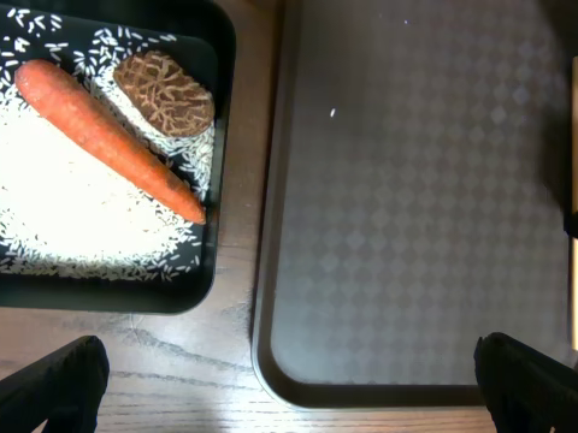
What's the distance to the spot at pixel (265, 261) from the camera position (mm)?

276mm or so.

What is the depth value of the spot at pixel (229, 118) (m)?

Looks like 0.268m.

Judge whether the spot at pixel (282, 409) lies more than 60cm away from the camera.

nope

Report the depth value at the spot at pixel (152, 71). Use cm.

Roughly 23.6cm.

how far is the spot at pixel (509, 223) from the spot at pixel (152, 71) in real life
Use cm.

28.6cm

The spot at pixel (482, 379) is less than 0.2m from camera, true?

yep

